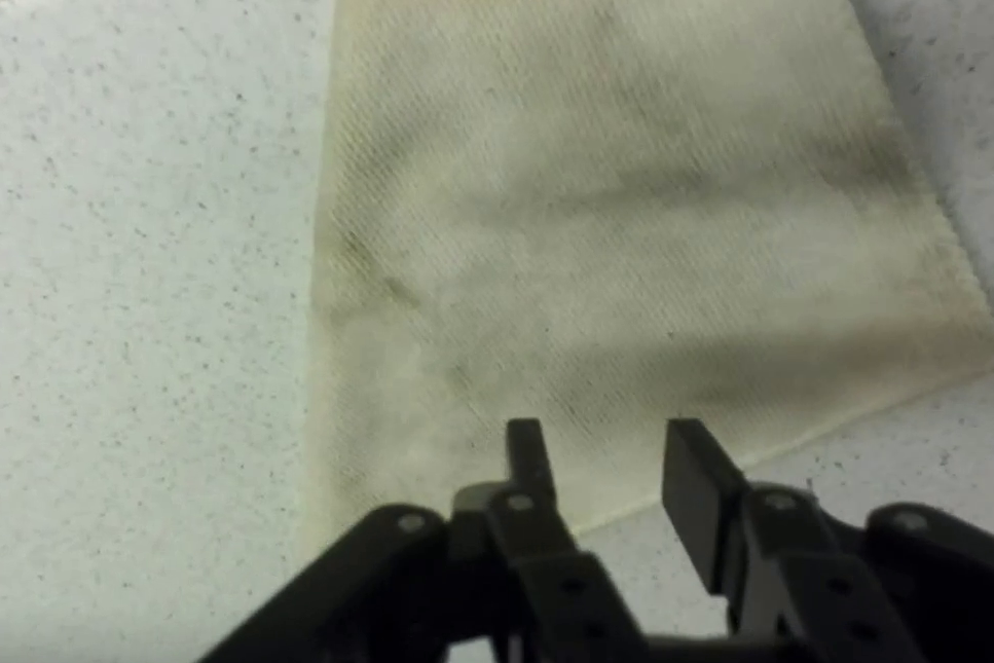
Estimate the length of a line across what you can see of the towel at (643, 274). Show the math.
Real span ≈ 19.4 cm
Edges: (313, 274), (973, 274)
Span in pixels = 973 − 313 = 660 px
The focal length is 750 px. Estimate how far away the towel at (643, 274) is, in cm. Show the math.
Depth = focal length × real span / span in pixels = 750 × 19.4 / 660 = 22.0 cm
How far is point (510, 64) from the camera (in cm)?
20.1
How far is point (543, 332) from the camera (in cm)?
24.1
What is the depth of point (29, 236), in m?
0.252
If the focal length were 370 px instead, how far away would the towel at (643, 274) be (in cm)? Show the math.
Depth = focal length × real span / span in pixels = 370 × 19.4 / 660 = 10.9 cm
